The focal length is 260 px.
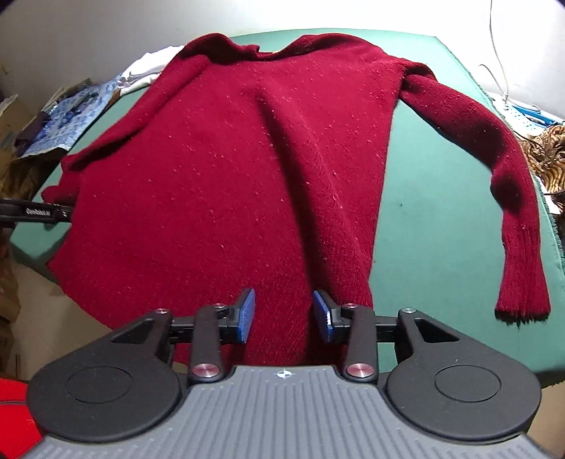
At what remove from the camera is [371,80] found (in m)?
0.311

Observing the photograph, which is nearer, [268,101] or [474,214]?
[474,214]

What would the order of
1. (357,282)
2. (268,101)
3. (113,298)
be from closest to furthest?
1. (357,282)
2. (113,298)
3. (268,101)

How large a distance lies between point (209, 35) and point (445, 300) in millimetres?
571

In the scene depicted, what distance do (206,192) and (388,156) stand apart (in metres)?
0.189

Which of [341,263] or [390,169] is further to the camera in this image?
[390,169]

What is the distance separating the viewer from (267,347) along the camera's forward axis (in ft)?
0.494

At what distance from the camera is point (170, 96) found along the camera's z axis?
38.7cm

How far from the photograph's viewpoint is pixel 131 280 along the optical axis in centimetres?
20.3

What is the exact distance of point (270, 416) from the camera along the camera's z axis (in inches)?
1.73

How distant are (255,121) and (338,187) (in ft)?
0.462

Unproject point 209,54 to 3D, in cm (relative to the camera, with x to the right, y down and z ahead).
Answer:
(-14.7, -36.1, 43.9)

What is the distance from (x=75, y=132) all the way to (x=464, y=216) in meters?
0.831

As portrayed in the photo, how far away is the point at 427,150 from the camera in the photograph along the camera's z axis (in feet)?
0.825

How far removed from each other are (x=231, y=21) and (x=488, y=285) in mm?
879

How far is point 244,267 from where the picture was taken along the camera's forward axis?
19.6 cm

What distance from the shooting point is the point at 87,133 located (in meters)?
0.442

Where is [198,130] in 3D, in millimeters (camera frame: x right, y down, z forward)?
(-105, -127, 306)

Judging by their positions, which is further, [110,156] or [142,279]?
[110,156]

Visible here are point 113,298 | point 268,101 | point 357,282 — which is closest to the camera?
point 357,282

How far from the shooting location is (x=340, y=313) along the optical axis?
0.102 m

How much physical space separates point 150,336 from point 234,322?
0.109 feet

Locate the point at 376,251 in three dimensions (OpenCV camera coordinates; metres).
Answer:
(0.076, 0.017, 0.198)
